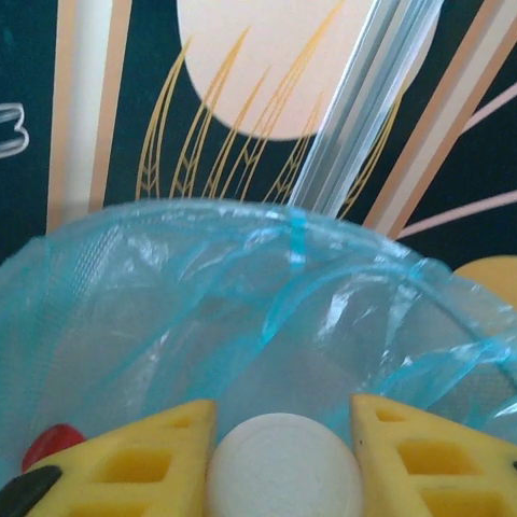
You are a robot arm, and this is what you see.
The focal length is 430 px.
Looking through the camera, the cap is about 3 inches away.
